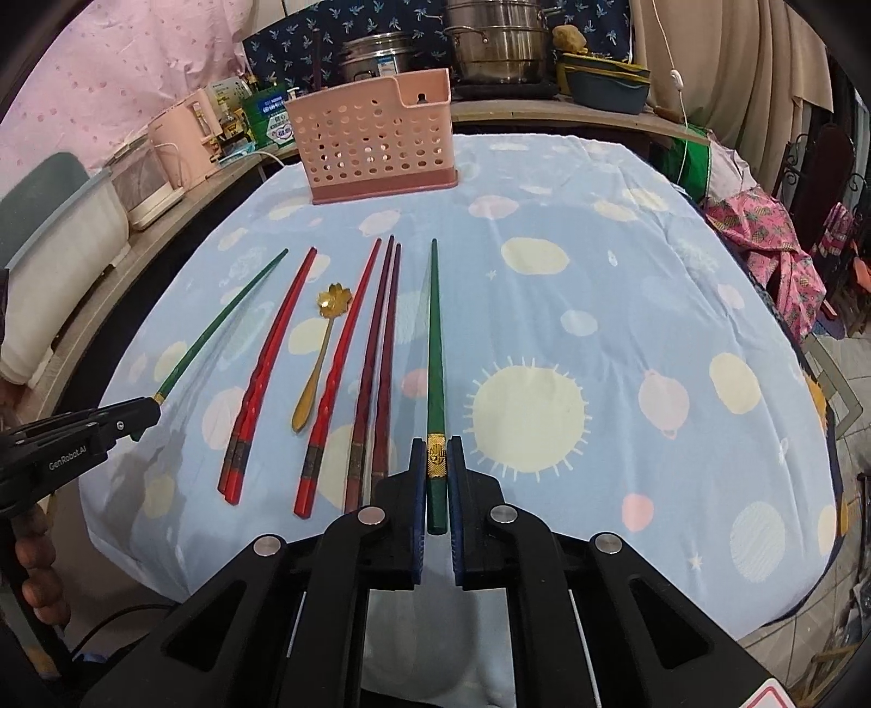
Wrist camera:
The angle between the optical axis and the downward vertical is 39 deg.
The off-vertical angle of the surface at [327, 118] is 1 deg.
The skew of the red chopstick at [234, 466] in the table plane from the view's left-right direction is 82 deg.
